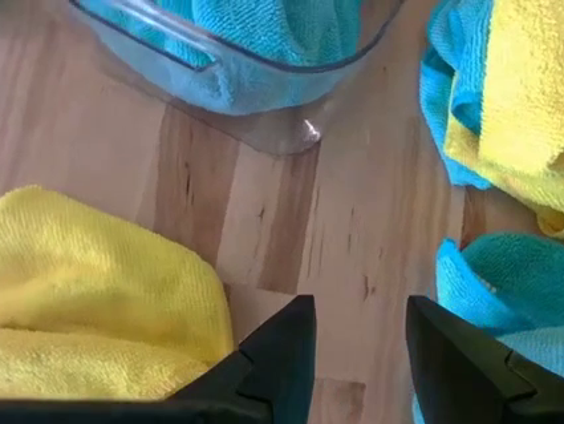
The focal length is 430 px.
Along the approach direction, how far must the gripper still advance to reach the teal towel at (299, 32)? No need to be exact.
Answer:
13 centimetres
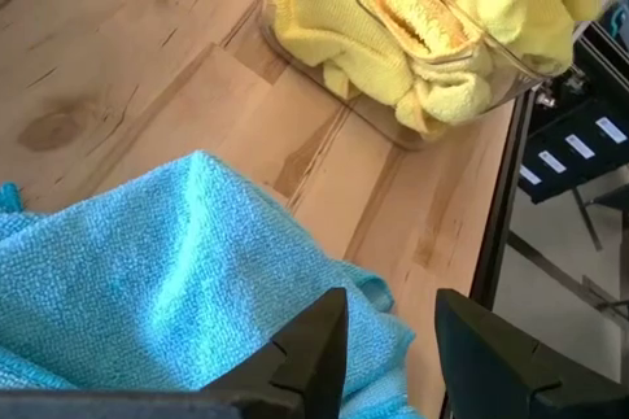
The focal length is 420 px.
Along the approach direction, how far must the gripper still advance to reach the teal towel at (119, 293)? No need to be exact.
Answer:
5 centimetres
